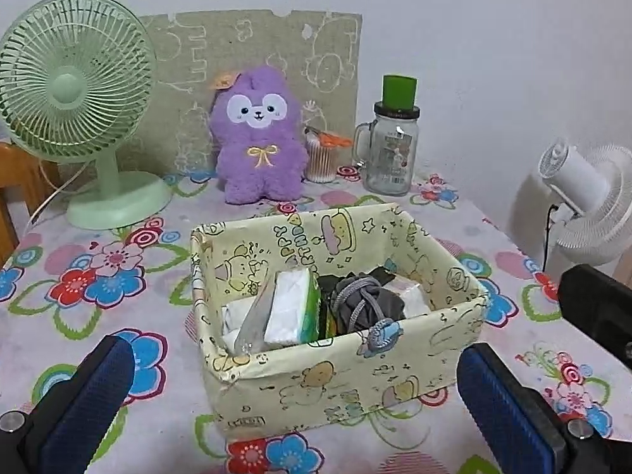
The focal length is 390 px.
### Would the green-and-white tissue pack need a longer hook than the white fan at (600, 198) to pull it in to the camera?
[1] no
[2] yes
1

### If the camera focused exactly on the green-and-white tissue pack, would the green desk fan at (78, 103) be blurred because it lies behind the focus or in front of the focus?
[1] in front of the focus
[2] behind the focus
2

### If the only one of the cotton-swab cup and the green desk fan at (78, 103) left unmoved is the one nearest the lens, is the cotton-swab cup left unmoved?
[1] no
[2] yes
1

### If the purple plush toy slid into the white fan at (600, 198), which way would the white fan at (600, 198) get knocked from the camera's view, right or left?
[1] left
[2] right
2

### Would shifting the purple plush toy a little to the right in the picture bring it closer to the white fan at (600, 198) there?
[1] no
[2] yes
2

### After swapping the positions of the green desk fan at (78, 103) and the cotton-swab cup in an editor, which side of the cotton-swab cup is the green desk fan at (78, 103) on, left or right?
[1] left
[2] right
2

